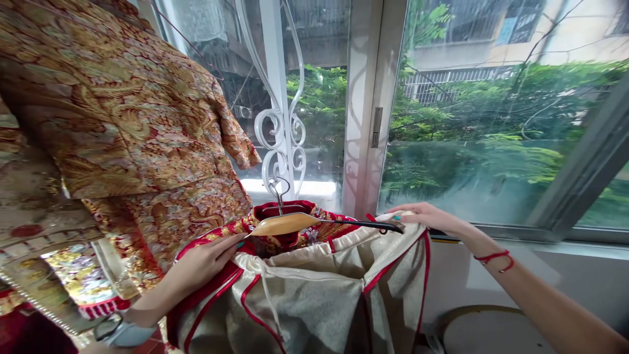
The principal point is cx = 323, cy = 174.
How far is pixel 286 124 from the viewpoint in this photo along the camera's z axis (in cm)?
34.1

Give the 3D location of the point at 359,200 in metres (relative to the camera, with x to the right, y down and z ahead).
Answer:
(0.165, 0.154, 0.712)

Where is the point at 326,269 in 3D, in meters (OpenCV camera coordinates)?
(0.006, 0.266, 0.335)

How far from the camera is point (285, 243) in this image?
34.1cm

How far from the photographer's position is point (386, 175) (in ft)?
7.857

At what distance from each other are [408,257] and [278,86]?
519mm

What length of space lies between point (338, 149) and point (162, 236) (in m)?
0.647

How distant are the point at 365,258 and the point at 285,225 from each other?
248 mm

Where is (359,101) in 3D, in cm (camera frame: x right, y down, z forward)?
(12.5, -33.7, 54.4)

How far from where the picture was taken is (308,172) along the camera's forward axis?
72.4 centimetres

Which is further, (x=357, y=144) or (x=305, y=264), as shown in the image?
(x=357, y=144)

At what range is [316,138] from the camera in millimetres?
4326

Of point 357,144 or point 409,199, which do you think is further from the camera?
point 409,199

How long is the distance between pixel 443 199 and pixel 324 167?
554 mm

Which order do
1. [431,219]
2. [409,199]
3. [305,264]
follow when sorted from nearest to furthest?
[431,219] → [305,264] → [409,199]

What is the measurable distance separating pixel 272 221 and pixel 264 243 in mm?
96

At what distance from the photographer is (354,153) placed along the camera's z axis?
0.624 m

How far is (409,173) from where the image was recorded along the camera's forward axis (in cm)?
238.8

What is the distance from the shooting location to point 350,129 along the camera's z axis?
0.592 m

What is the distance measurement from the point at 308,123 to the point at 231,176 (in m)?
3.186

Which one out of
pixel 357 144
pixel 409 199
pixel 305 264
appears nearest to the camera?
pixel 305 264

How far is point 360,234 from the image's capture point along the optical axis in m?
0.329

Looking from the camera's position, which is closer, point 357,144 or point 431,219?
point 431,219
